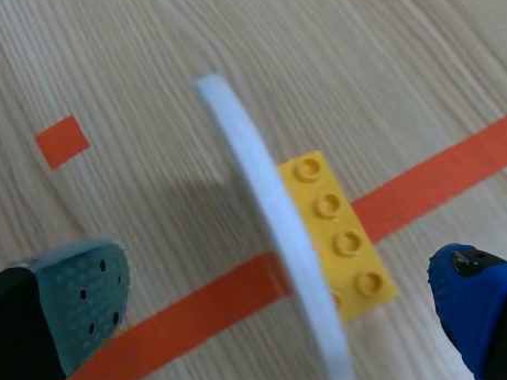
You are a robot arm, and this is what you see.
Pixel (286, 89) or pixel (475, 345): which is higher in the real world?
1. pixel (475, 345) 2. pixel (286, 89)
1.
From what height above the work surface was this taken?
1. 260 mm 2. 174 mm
2.
